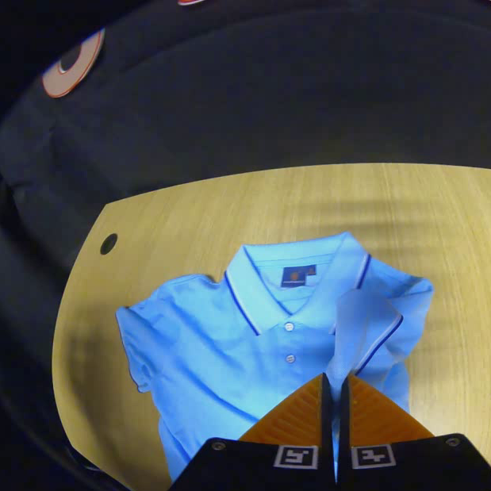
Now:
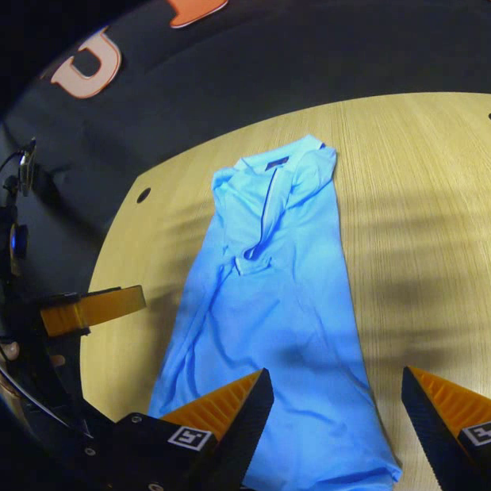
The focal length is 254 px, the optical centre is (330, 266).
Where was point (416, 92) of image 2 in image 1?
[476, 167]
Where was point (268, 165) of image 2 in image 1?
[286, 273]
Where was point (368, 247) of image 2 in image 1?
hidden
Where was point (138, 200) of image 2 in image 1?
[102, 249]
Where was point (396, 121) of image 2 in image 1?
[462, 222]
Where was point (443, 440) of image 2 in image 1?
on the gripper
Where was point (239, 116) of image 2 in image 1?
[245, 158]
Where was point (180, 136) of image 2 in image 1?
[162, 168]
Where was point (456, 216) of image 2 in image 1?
out of view
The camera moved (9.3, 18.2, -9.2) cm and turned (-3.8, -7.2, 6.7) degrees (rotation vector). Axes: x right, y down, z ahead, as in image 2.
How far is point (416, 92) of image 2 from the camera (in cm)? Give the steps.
In image 1: (476, 167)
Lens distortion: too large to triangulate
Estimated depth ≈ 42.0 cm
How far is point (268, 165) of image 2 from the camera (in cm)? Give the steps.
In image 1: (286, 273)
Lens distortion: too large to triangulate
Estimated depth ≈ 39.5 cm
